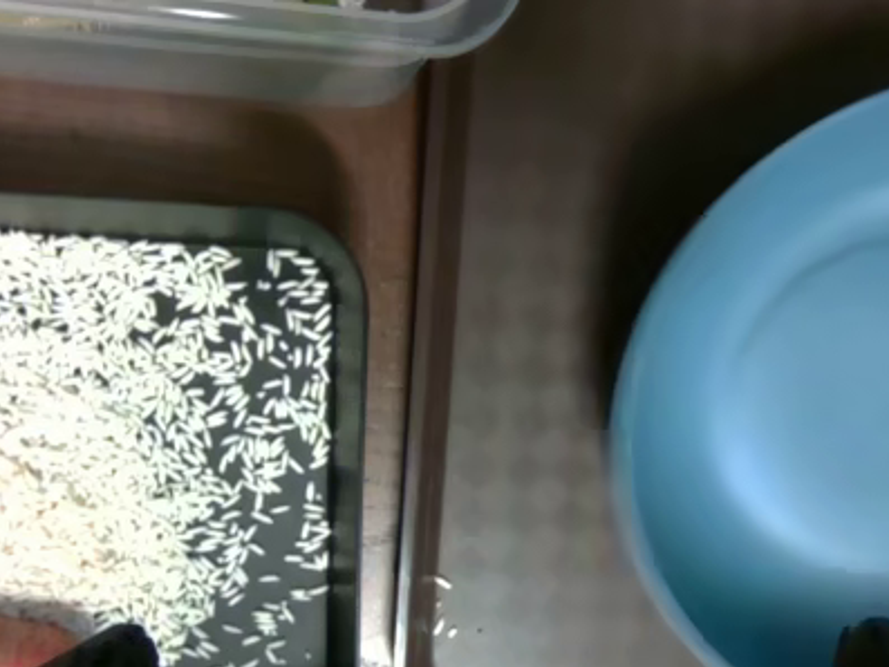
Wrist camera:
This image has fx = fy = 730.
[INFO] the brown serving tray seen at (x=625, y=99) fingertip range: 21 centimetres
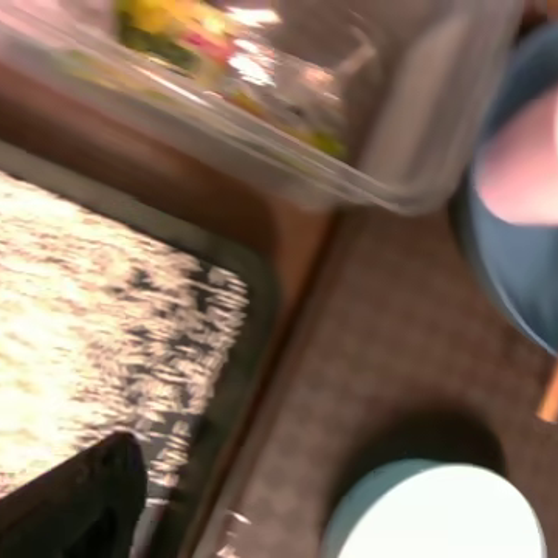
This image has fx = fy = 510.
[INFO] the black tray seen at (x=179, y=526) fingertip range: 18 centimetres
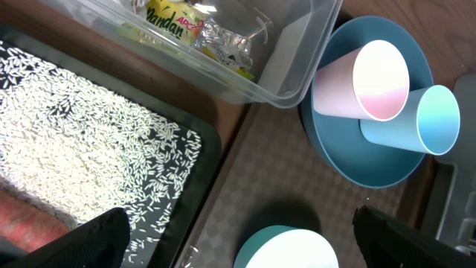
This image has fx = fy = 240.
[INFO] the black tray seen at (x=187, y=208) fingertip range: 17 centimetres
